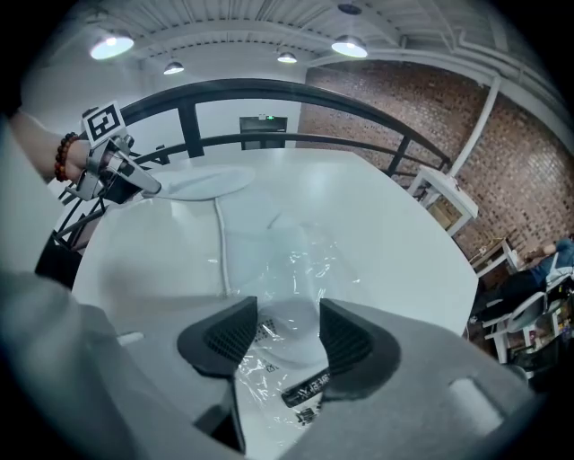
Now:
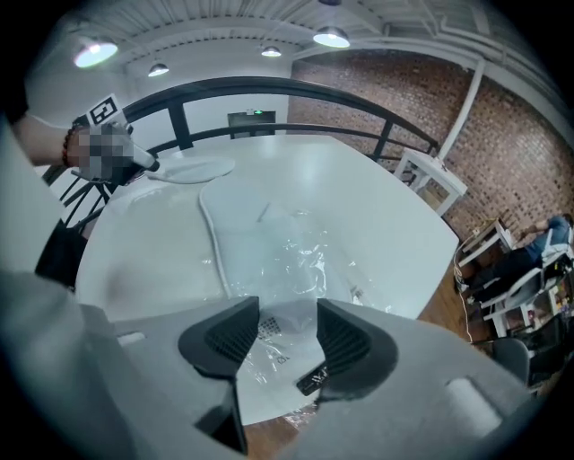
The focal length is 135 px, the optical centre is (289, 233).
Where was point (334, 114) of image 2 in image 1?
[346, 124]
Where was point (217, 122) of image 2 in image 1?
[229, 126]
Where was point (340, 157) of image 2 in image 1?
[369, 182]
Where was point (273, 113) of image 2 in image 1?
[284, 119]
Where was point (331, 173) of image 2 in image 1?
[365, 206]
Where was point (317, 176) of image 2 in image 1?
[351, 210]
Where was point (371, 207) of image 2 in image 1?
[409, 255]
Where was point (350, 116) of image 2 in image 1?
[362, 127]
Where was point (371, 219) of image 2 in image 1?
[411, 271]
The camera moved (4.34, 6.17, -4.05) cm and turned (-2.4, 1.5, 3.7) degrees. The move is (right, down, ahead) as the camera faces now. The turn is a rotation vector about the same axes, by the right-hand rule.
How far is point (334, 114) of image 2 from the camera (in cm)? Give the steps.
In image 1: (346, 124)
Lens distortion: too large to triangulate
Depth ≈ 270.8 cm
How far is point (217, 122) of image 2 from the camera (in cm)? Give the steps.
In image 1: (229, 126)
Lens distortion: too large to triangulate
Depth ≈ 363.6 cm
